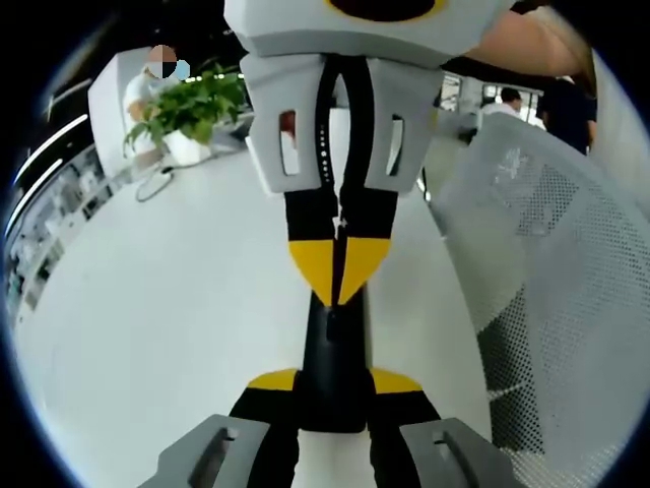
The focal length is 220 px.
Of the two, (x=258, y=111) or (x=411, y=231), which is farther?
(x=411, y=231)

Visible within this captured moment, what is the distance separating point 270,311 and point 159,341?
115 millimetres

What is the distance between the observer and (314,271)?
10.7cm

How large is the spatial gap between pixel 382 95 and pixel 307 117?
3.2 cm

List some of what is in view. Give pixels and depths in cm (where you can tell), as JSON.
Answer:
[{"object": "white mesh chair", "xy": [548, 264]}, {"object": "bench", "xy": [152, 305], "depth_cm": 16.2}, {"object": "remote", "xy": [333, 351], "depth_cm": 12.7}, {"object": "leafy green plant", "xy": [193, 102]}]

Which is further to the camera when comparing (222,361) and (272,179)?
(222,361)

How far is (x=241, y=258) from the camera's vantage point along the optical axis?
0.203 meters

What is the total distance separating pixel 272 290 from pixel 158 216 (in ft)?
1.052

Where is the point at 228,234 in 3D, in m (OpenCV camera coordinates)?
(-0.129, -0.033, 0.233)

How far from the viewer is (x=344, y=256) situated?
0.106 m

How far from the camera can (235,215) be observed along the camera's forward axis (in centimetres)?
26.2

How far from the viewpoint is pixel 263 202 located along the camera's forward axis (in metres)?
0.278

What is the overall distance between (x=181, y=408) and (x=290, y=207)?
16.1 centimetres

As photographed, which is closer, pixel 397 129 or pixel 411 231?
pixel 397 129

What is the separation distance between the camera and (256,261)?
199mm

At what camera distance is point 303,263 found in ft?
0.341

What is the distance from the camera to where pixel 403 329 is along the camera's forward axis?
14.5 cm

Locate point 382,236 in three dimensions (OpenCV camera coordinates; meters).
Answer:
(0.022, -0.012, 0.100)
